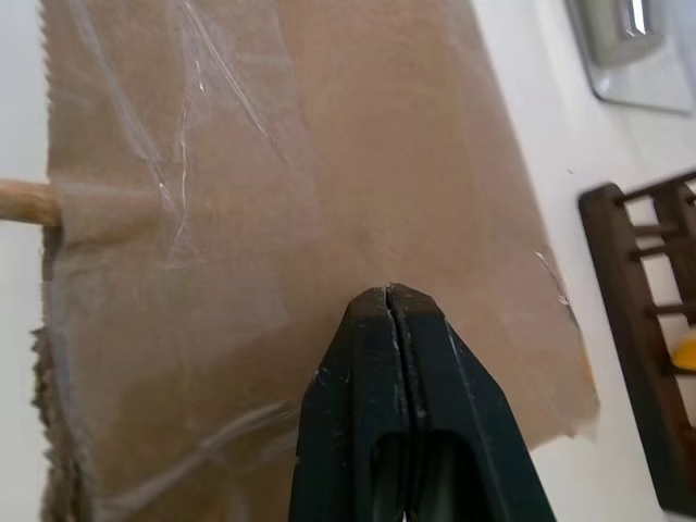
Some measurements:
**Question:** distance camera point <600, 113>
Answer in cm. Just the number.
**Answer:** 32.2

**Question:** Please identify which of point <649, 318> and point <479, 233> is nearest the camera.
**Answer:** point <479, 233>

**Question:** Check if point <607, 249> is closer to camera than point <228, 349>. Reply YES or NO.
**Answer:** NO

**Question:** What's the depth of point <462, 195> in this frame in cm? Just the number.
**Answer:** 13.2

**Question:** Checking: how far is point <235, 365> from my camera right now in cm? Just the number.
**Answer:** 8.7

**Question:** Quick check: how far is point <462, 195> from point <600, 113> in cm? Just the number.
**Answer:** 26.4

